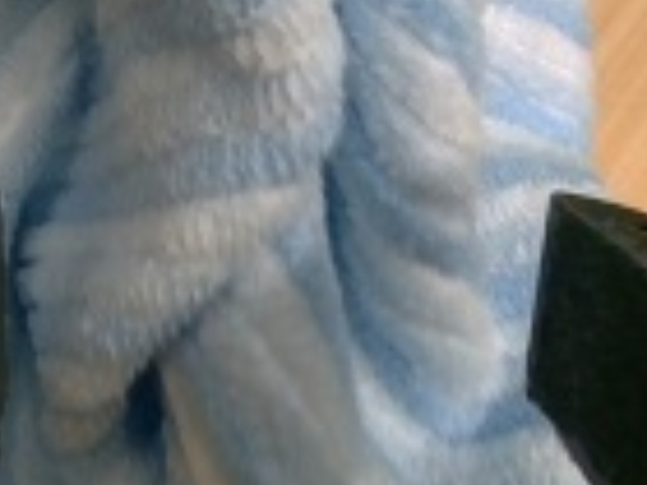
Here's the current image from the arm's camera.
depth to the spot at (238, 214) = 10.6 cm
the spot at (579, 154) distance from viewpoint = 16.7 cm
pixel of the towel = (293, 224)
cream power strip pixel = cream power strip not visible
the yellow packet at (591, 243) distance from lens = not in this picture
